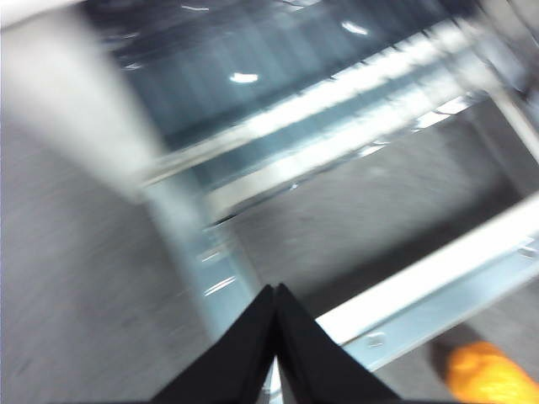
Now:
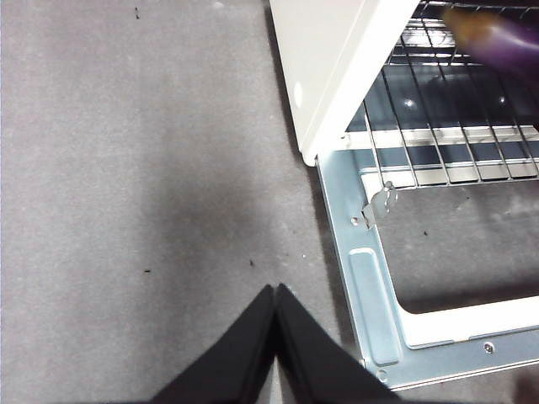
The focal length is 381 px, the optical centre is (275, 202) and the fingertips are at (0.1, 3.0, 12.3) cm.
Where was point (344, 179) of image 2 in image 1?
[182, 210]
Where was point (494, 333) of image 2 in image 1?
[381, 320]
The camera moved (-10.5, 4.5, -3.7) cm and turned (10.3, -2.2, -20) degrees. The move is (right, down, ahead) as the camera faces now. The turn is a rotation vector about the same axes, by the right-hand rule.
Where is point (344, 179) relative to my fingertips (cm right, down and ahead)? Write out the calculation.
Match in image 1: (182, 210)
Lens distortion: small
With the camera's turn undone = (182, 210) rotated by (-10.3, 2.2, 20) degrees = (187, 247)
Disparity in x = 187 - 344 = -157 px
Pixels from centre = 187 - 275 = -88 px
Depth = (focal length * move right - pixels from centre * move ahead) / disparity = (381 * (-10.5) - (-88) * (-3.7)) / (-157) = (-4000.5 - 325.6) / (-157) = -4326.1 / (-157) = 27.6 cm
Right of the camera = (x - centre x) * depth / focal length = (344 - 275) * 27.6 / 381 = 5.0 cm
Down from the camera = (y - centre y) * depth / focal length = (179 - 202) * 27.6 / 381 = -1.7 cm
From the fingertips = (right, down, depth) - fingertips = (5.0, -1.7, 27.6) - (0.1, 3.0, 12.3) = (4.9, -4.7, 15.3) cm
Between the fingers? no
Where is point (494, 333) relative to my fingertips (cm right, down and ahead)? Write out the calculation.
Match in image 1: (381, 320)
Lens distortion: small
With the camera's turn undone = (381, 320) rotated by (-10.3, 2.2, 20) degrees = (342, 437)
Disparity in x = 342 - 494 = -152 px
Pixels from centre = 342 - 275 = 67 px
Depth = (focal length * move right - pixels from centre * move ahead) / disparity = (381 * (-10.5) - 67 * (-3.7)) / (-152) = (-4000.5 - (-247.9)) / (-152) = -3752.6 / (-152) = 24.7 cm
Right of the camera = (x - centre x) * depth / focal length = (494 - 275) * 24.7 / 381 = 14.2 cm
Down from the camera = (y - centre y) * depth / focal length = (333 - 202) * 24.7 / 381 = 8.5 cm
From the fingertips = (right, down, depth) - fingertips = (14.2, 8.5, 24.7) - (0.1, 3.0, 12.3) = (14.1, 5.5, 12.4) cm
Between the fingers? no
